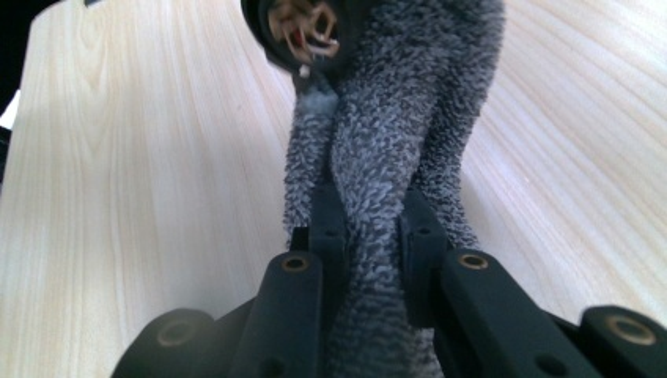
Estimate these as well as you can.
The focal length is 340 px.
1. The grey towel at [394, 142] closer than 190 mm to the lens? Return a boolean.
true
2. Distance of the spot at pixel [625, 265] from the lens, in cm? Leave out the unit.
13.2
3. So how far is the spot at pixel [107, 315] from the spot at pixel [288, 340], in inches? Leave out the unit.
6.6
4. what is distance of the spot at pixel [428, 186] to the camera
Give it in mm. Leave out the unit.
111
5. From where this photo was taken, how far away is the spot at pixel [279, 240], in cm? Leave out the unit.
17.1
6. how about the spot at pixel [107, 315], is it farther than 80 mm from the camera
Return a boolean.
true
